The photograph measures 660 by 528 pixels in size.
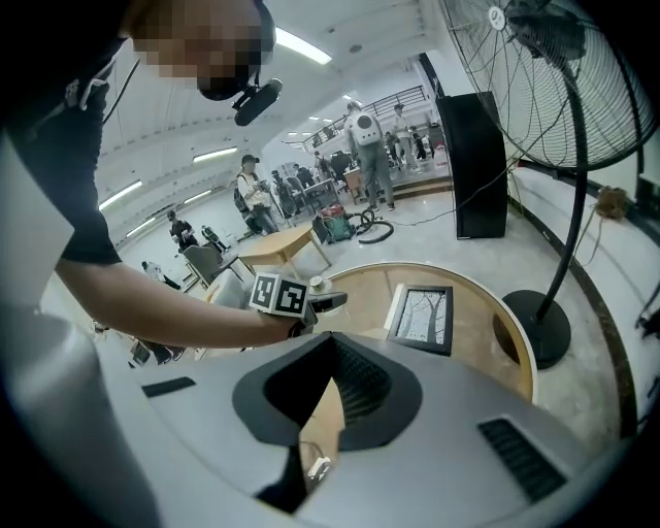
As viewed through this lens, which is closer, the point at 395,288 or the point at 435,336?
the point at 435,336

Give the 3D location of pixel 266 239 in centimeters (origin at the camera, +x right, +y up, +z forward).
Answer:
(-74.3, 20.2, 164.1)

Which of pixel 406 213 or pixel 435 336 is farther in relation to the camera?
pixel 406 213

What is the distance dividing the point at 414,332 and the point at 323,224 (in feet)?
6.157

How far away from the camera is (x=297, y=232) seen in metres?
1.361

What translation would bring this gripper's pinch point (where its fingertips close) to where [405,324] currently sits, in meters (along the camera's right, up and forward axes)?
(0.151, -0.080, 0.177)

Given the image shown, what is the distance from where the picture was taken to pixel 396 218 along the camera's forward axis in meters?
2.026

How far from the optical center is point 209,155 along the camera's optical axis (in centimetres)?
276.9

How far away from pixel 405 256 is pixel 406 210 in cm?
118.0

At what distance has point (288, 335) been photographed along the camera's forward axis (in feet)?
0.875

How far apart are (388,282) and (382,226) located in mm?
1607

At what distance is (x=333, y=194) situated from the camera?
13.437 ft

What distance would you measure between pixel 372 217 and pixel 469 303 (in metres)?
1.718

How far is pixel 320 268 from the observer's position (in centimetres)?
163.5

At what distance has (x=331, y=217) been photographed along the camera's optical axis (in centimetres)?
186.3

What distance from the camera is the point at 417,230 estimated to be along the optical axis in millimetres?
1541

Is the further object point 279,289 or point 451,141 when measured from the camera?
point 451,141

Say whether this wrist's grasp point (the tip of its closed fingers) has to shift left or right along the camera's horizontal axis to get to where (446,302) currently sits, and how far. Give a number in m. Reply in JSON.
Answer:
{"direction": "right", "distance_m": 0.238}

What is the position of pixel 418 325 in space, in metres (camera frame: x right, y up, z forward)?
(0.164, -0.132, 0.269)

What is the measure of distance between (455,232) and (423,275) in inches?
49.03

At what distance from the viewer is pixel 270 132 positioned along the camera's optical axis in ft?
12.079

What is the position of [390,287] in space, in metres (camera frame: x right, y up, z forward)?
(0.181, -0.094, 0.480)

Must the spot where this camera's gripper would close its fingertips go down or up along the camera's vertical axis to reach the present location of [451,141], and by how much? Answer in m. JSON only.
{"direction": "up", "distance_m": 0.842}

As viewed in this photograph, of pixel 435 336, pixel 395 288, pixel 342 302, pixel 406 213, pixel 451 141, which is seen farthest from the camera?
pixel 406 213

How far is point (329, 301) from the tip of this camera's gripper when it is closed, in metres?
0.225

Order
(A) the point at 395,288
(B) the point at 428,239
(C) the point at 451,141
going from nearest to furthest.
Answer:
(A) the point at 395,288 < (C) the point at 451,141 < (B) the point at 428,239

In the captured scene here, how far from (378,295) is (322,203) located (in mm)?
4351
